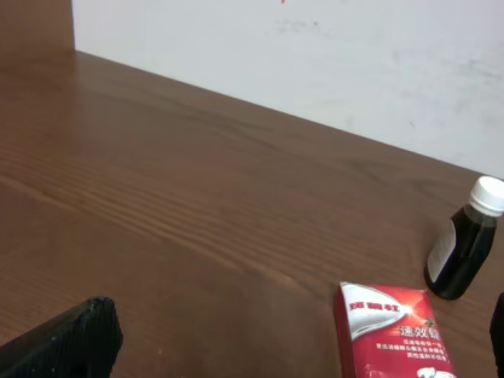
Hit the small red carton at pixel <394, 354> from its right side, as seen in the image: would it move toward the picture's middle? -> yes
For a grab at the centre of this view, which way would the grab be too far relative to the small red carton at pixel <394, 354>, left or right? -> left
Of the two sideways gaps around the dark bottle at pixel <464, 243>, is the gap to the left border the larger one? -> yes
